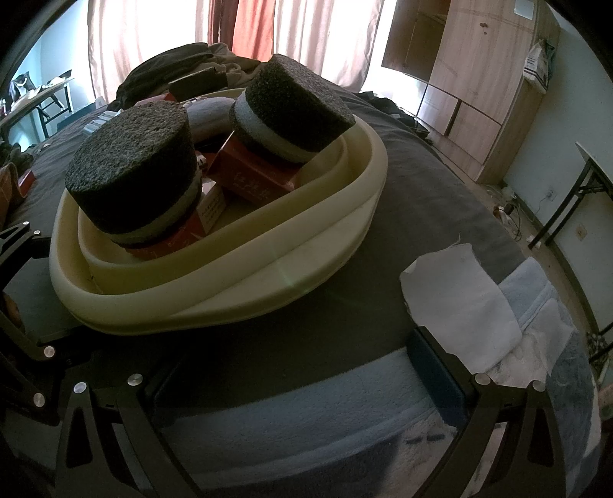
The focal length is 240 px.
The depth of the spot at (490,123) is 98.8 cm.
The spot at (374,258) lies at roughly 13.9 cm from the camera.
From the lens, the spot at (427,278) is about 13.2 cm away.
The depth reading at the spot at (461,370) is 7.1 cm.
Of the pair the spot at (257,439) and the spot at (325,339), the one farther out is the spot at (325,339).
